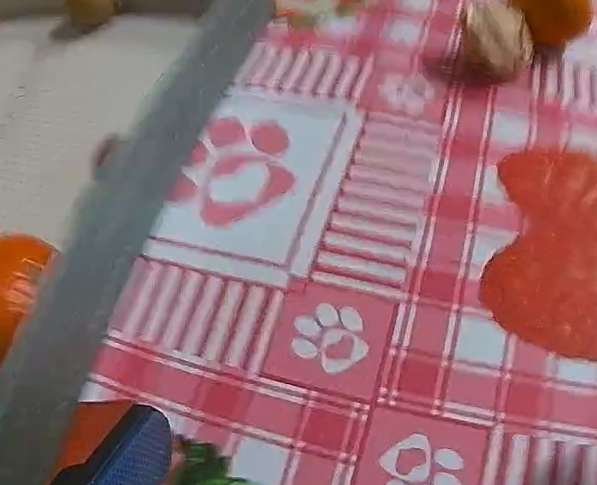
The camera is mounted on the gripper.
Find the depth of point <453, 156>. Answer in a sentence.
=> The distance between the lens and point <453, 156> is 6.4 in.
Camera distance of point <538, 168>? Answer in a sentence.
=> In camera coordinates, point <538, 168> has a depth of 6.1 in.
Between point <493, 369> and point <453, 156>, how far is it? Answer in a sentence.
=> The distance of point <453, 156> from point <493, 369> is about 2.8 in.
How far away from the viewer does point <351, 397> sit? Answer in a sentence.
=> From where the picture was taken, point <351, 397> is about 4.9 in away.
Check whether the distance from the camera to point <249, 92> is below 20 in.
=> yes
